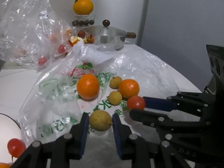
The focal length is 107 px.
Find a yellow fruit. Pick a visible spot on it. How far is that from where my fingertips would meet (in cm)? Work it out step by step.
Where the fingertips would meet: pixel (99, 117), depth ~ 13.1 cm
Yellow fruit: pixel (100, 120), depth ~ 10.9 cm
Forward = object depth - fingertip depth = 10.9 - 13.1 = -2.2 cm
Right of the fingertips ~ 0.1 cm
Down from the fingertips ~ -0.3 cm
Distance = sqrt(forward**2 + right**2 + down**2) = sqrt((-2.2)**2 + 0.1**2 + (-0.3)**2) = 2.2 cm
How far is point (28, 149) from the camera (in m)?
0.055
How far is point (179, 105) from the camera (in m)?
0.128
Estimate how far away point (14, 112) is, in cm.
15.7
